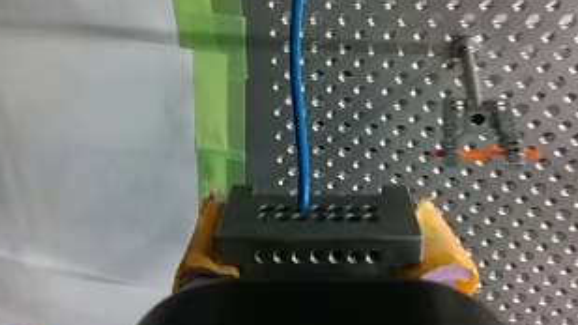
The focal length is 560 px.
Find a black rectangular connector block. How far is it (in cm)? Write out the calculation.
Location: (354, 238)
Edges: (216, 232), (419, 232)
Size in the image = 419 − 216 = 203 px
True size ≈ 4.0 cm
Distance from the camera = focal length × true size ÷ size in the image = 560 × 4.0 ÷ 203 = 11.0 cm
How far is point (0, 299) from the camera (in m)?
0.603
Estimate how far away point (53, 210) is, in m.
0.523
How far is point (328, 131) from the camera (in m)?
0.420
